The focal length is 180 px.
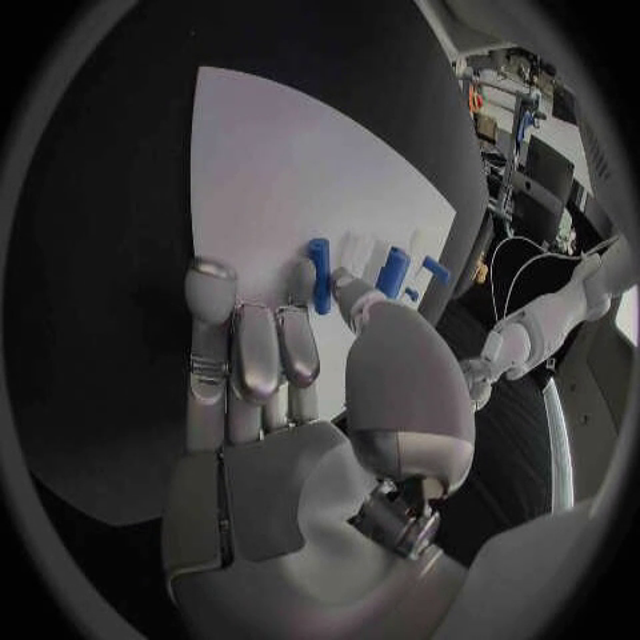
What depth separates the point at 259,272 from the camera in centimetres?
10.9

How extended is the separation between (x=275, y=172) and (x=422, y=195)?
0.170 m

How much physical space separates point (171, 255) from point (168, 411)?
11.0 cm

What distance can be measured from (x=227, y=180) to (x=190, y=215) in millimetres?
24

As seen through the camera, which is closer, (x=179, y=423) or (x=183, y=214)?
(x=183, y=214)

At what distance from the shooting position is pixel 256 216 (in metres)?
0.090

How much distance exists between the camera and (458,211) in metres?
0.260

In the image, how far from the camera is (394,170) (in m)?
0.126

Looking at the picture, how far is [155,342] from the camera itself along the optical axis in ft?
0.287

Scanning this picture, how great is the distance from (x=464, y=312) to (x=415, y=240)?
2770 mm

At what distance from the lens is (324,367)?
0.719 feet

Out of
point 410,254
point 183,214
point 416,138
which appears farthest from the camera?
point 410,254

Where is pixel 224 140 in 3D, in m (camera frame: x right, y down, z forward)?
(-0.042, -0.066, 0.061)

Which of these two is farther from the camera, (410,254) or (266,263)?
(410,254)

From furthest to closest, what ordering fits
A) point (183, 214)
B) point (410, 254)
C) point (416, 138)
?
point (410, 254) > point (416, 138) > point (183, 214)

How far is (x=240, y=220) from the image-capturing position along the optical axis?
0.086 meters

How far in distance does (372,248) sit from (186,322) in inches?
6.19

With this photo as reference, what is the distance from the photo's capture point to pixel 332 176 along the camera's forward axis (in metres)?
0.102

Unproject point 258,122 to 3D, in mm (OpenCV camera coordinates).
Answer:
(-28, -77, 65)

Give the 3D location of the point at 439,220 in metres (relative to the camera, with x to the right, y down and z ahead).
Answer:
(0.186, -0.118, 0.215)

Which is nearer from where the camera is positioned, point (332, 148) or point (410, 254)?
point (332, 148)

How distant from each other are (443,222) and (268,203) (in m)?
0.277

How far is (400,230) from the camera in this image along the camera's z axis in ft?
0.556
